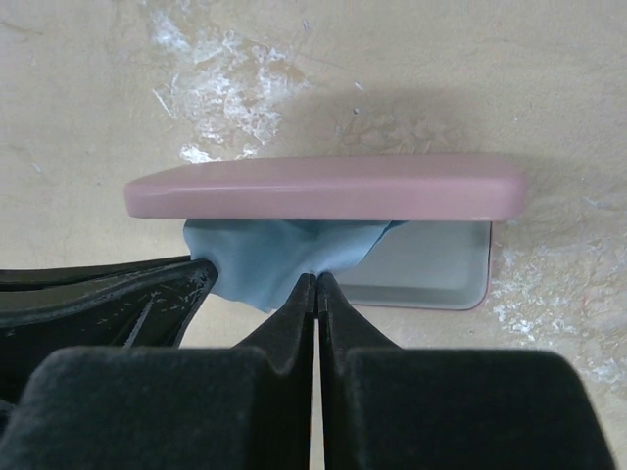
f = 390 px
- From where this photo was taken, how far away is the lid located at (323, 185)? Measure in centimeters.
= 14
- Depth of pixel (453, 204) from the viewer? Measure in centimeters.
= 13
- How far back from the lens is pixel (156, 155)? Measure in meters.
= 0.25
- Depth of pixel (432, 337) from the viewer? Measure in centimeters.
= 22
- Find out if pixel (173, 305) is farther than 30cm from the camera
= No.
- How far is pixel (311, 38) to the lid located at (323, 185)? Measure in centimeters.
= 12
